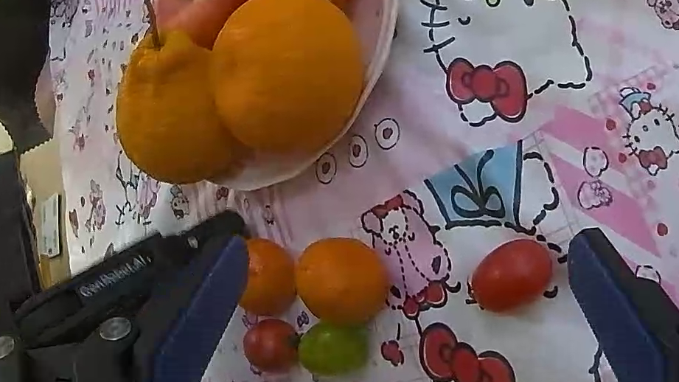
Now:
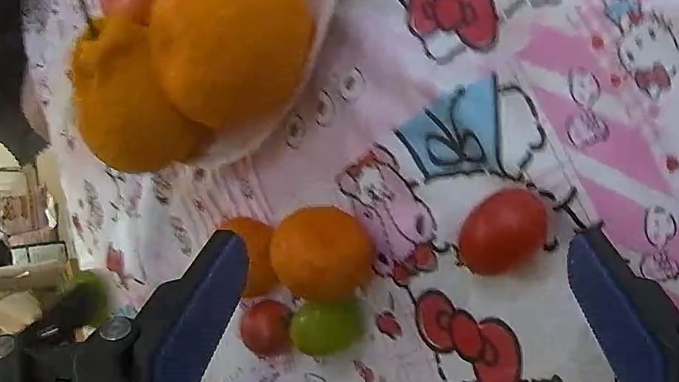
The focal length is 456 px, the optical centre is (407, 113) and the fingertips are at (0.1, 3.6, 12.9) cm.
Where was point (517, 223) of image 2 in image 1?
[526, 268]
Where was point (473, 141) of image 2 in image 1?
[495, 196]
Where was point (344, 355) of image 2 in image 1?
[344, 377]
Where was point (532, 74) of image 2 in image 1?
[552, 145]
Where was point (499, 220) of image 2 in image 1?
[510, 264]
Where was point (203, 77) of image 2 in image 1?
[264, 106]
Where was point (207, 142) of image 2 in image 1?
[240, 165]
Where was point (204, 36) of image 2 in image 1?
[272, 70]
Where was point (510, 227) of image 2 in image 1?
[520, 271]
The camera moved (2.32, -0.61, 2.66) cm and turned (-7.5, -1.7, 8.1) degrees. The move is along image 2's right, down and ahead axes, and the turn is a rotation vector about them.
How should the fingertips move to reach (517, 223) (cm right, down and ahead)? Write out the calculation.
Same point in image 1: (526, 268)
Lens distortion: too large to triangulate
Depth by eye ≈ 15.1 cm
Right of the camera ≈ 3.8 cm
Down from the camera ≈ 3.8 cm
Offset = (right, down, depth) − fingertips = (3.8, 3.8, 15.1) − (0.1, 3.6, 12.9) = (3.7, 0.2, 2.2) cm
Between the fingers? no
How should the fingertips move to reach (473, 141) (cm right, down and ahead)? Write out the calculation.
Same point in image 1: (495, 196)
Lens distortion: small
Corrected for the turn = (495, 196) rotated by (7.5, 1.7, -8.1) degrees = (514, 122)
Shift in x = 514 − 473 = 41 px
Pixels from centre = 514 − 407 = 107 px
Depth = (focal length × move right − pixels from centre × move ahead) / shift = (456 × 2.32 − 107 × 2.66) / 41 = (1057.92 − 284.62) / 41 = 773.3 / 41 = 18.9 cm
Right of the camera = (x − centre x) × depth / focal length = (473 − 407) × 18.9 / 456 = 2.7 cm
Down from the camera = (y − centre y) × depth / focal length = (141 − 113) × 18.9 / 456 = 1.2 cm
Offset = (right, down, depth) − fingertips = (2.7, 1.2, 18.9) − (0.1, 3.6, 12.9) = (2.6, -2.4, 6.0) cm
Between the fingers? no
